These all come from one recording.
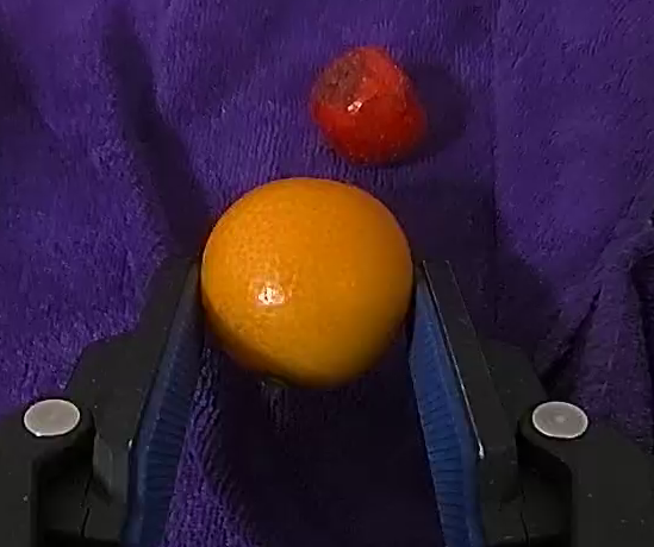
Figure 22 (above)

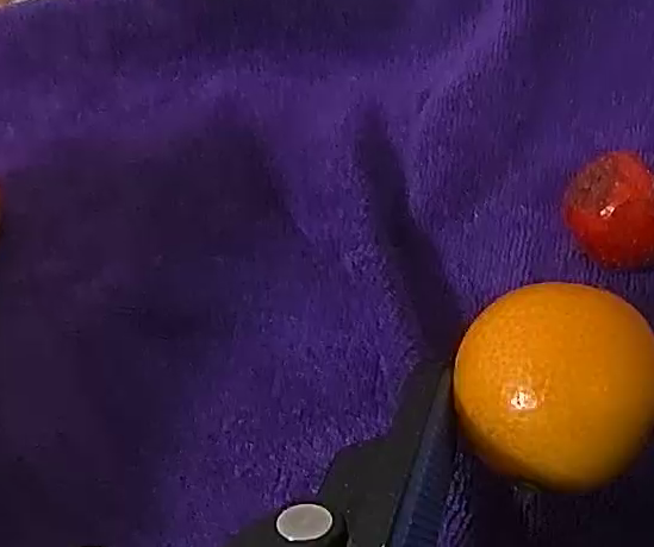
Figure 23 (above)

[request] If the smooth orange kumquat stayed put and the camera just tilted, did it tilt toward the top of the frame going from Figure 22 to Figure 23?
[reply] Yes.
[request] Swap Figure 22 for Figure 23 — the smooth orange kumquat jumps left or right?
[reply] Right.
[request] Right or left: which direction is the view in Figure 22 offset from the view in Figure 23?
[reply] Right.
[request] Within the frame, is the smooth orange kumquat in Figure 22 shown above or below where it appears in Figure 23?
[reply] Above.
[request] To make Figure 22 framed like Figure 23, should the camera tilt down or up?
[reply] Up.
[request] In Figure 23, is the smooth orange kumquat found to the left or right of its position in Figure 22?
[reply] Right.
